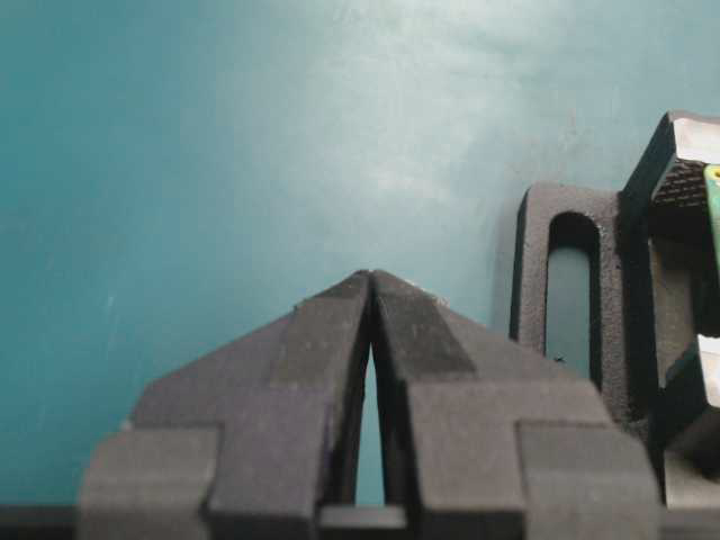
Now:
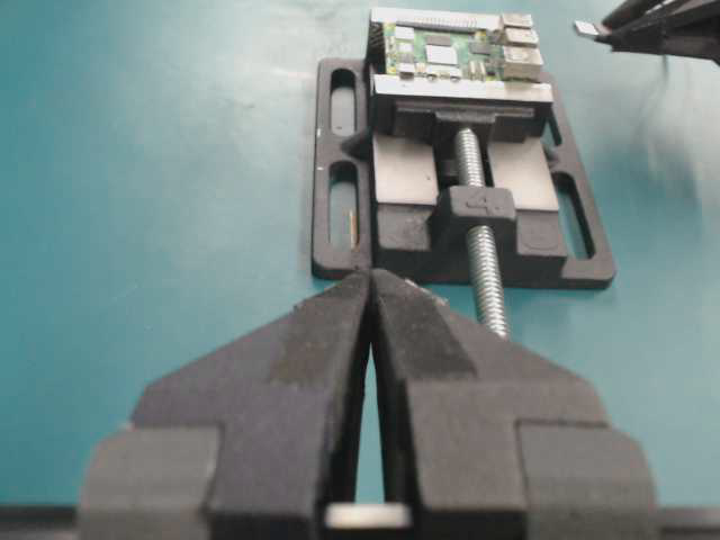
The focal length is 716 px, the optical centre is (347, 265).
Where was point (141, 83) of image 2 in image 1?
[180, 203]
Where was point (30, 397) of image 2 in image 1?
out of view
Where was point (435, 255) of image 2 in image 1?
out of view
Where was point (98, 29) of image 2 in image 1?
[130, 74]
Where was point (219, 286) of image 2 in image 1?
out of view
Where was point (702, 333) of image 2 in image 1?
out of view
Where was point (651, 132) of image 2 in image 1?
out of view
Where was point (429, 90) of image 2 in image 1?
out of view
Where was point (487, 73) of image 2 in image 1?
out of view
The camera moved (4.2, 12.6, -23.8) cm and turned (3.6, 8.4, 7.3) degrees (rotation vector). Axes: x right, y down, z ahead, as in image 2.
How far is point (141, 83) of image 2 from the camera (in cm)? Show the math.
In image 1: (180, 203)
Lens distortion: small
Without the rotation = (180, 203) rotated by (-3.6, -8.4, -7.3) degrees = (61, 276)
Parallax in y = 276 - 83 = 193 px
Pixels from centre = 276 - 265 = 11 px
Depth = (focal length * move down - pixels from centre * move ahead) / parallax = (716 * 12.6 - 11 * (-23.8)) / 193 = (9021.6 - (-261.8)) / 193 = 9283.4 / 193 = 48.1 cm
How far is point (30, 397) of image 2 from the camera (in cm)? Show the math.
In image 1: out of view, so can't triangulate
Depth ~ 32.2 cm
